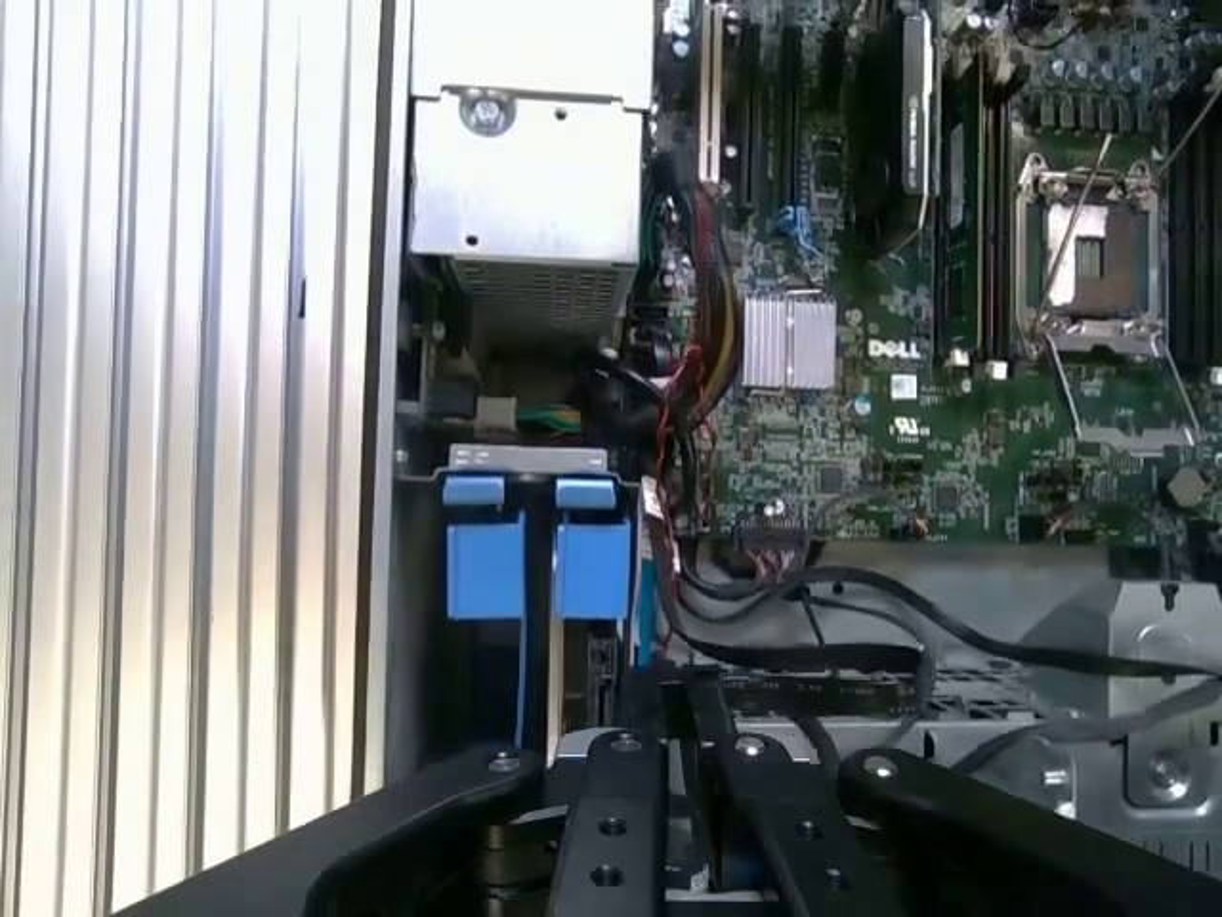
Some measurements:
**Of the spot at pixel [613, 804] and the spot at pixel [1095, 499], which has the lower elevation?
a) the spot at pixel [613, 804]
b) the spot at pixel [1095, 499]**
b)

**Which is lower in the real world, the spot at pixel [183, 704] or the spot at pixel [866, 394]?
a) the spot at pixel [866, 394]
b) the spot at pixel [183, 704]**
b)

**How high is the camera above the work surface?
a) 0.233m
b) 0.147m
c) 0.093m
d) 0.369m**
d)

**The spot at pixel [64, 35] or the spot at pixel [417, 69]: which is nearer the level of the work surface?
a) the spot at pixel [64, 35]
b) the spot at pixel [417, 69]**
a)

